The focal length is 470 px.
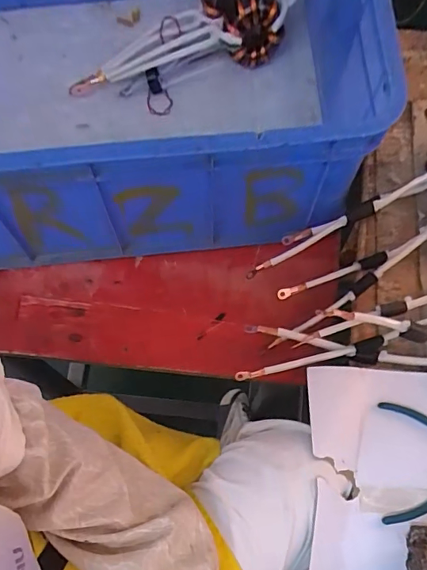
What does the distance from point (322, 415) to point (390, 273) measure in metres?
0.206

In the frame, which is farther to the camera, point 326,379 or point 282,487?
point 326,379

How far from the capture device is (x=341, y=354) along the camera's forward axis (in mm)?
527

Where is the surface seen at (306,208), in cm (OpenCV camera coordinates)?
(11.1, -7.4, 61.2)

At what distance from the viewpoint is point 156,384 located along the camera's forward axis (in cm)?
101.3

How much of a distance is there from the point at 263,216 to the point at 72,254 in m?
0.249

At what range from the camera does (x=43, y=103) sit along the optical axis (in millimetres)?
731

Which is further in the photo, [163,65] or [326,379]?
[163,65]

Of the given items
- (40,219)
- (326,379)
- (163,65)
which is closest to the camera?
(326,379)

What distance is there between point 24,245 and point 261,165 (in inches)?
11.95

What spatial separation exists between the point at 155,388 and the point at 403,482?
2.111 feet

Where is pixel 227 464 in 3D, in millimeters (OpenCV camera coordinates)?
(15, 193, 465)

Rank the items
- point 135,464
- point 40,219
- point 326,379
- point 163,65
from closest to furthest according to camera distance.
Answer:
point 135,464 < point 326,379 < point 40,219 < point 163,65

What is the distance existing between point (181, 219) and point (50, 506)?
377 mm

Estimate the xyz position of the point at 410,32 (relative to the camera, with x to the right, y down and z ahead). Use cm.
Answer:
(25.8, -30.4, 74.1)

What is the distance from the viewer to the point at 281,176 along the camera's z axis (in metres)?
0.558

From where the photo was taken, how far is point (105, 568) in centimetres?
33.0

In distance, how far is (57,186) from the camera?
0.517 metres

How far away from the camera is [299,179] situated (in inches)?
22.27

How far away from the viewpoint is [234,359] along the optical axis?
58.8cm

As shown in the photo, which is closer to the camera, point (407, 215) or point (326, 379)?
point (326, 379)

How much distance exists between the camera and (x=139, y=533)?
355 millimetres

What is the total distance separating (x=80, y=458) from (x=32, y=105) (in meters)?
0.550
